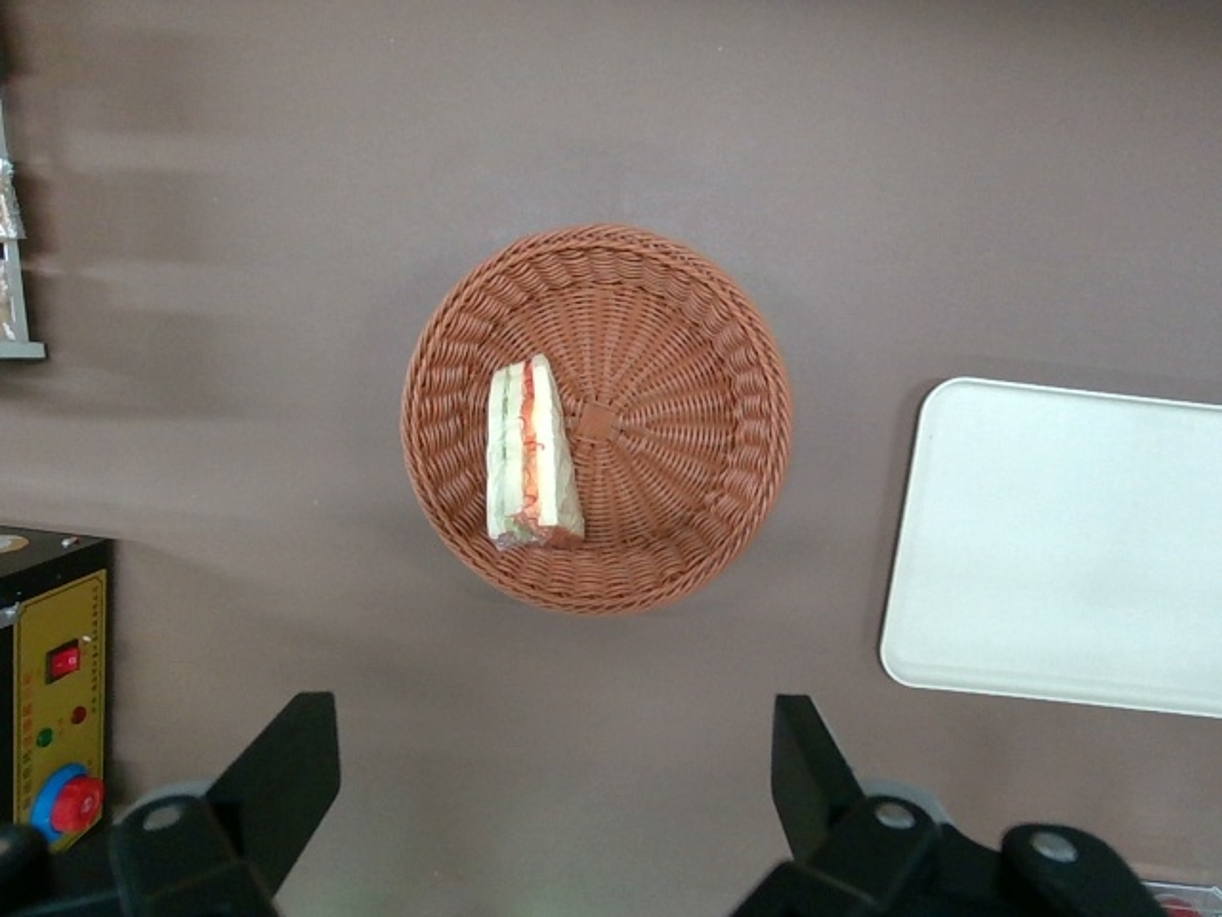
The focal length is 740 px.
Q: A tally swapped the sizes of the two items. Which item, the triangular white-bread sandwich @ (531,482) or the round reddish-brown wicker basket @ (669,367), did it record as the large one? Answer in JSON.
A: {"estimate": "the triangular white-bread sandwich"}
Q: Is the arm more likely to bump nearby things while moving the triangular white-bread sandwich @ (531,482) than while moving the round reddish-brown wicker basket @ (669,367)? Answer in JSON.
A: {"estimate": "no"}
